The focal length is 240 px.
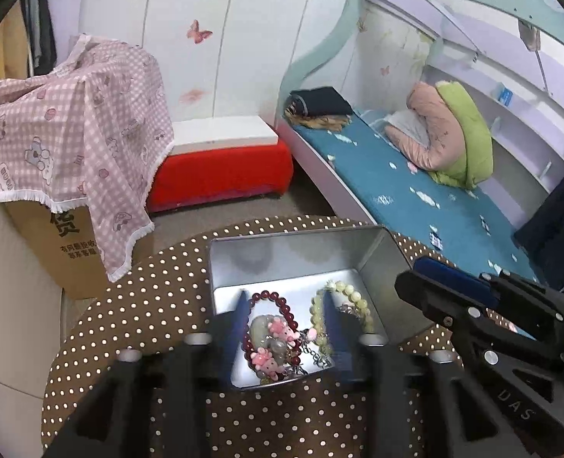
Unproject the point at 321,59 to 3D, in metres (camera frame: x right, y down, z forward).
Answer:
(0.222, -0.995, 1.121)

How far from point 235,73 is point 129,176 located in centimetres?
85.9

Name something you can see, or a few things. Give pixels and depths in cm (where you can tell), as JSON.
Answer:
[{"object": "bracelets", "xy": [271, 324]}, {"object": "pale yellow bead bracelet", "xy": [357, 299]}, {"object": "open rectangular silver tin", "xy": [286, 262], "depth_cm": 18.8}, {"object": "dark red bead bracelet", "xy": [275, 297]}]

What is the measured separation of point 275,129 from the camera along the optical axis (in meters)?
1.382

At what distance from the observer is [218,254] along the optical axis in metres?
0.157

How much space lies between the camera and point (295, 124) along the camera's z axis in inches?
47.06

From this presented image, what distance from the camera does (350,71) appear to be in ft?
4.112

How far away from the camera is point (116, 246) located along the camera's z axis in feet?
1.716

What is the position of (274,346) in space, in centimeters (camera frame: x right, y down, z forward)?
(-0.6, 8.8, 16.3)

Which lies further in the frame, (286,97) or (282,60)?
(286,97)

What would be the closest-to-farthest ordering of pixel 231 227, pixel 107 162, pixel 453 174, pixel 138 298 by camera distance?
pixel 138 298, pixel 231 227, pixel 107 162, pixel 453 174

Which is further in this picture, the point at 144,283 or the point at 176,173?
the point at 176,173

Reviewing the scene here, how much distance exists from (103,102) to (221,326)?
0.600 metres

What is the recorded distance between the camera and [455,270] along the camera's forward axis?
0.113 meters

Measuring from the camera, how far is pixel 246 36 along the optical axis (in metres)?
0.918

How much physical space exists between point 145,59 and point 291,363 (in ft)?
3.472

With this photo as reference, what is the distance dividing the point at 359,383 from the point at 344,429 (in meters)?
0.124

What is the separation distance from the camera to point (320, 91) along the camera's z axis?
1168mm
